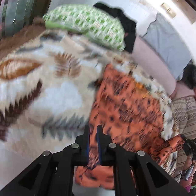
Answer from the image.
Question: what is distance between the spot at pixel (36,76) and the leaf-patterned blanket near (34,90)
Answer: About 51 mm.

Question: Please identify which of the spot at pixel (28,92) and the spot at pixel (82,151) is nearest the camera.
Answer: The spot at pixel (82,151).

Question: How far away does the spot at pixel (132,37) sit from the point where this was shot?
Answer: About 562 mm.

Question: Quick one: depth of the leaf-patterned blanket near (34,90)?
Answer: About 213 mm.

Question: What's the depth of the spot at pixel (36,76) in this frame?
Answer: About 232 mm.

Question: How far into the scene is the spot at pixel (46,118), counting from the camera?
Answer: About 201 mm.

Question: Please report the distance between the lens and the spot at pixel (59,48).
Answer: About 350 mm.

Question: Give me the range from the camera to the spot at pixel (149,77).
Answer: About 687 mm.

